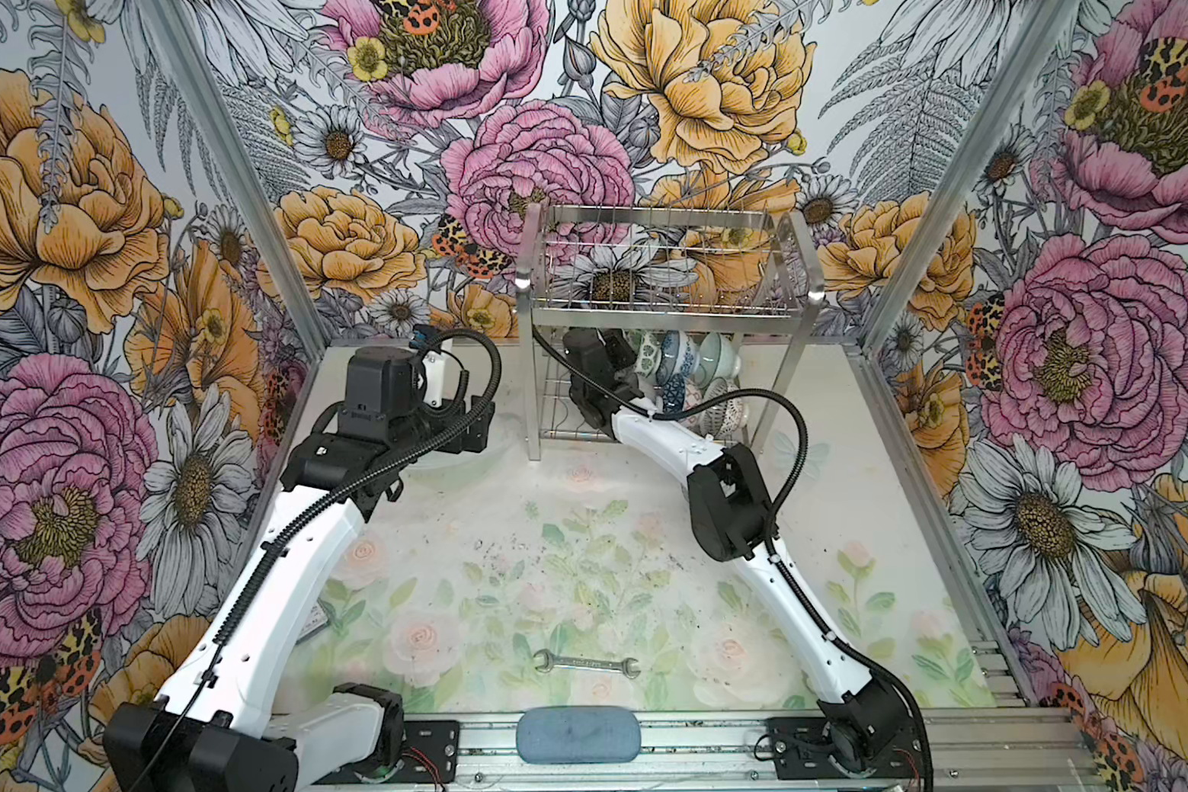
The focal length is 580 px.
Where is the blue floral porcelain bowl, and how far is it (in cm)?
(688, 349), 105.3 cm
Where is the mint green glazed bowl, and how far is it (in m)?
(717, 357), 1.051 m
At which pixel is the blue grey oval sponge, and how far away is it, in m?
(544, 735), 0.745 m
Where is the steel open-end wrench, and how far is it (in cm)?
(551, 659), 82.3 cm
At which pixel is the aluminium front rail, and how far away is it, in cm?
(972, 748), 78.3 cm
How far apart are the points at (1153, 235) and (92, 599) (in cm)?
131.2
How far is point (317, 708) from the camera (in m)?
0.58
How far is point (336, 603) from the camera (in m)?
0.87
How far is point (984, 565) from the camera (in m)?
0.95
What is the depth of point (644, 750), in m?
0.77
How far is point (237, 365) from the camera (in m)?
0.97
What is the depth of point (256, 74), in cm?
85.0
